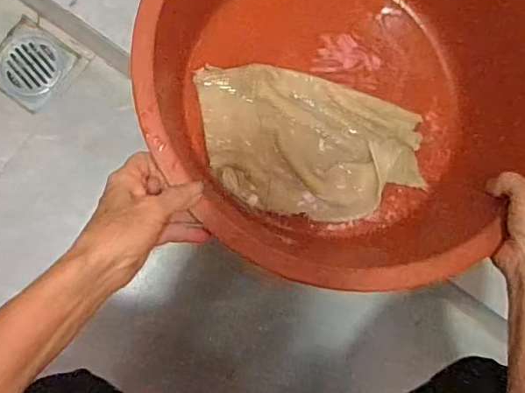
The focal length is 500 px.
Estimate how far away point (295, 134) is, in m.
0.531
